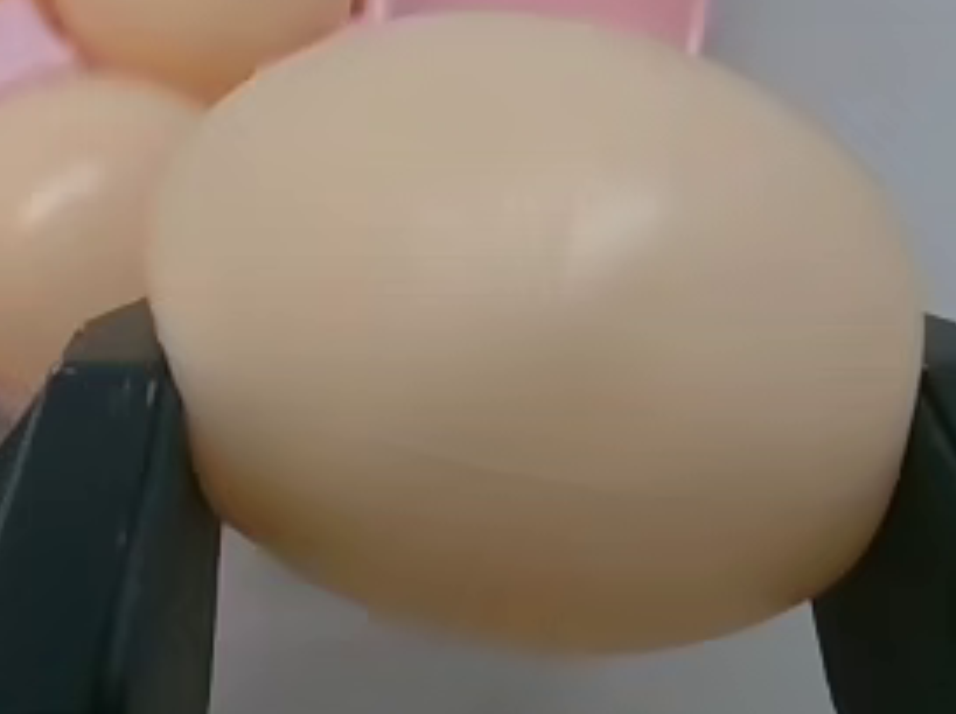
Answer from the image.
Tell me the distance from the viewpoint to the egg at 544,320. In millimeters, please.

73 millimeters.

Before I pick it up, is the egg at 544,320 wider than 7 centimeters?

No.

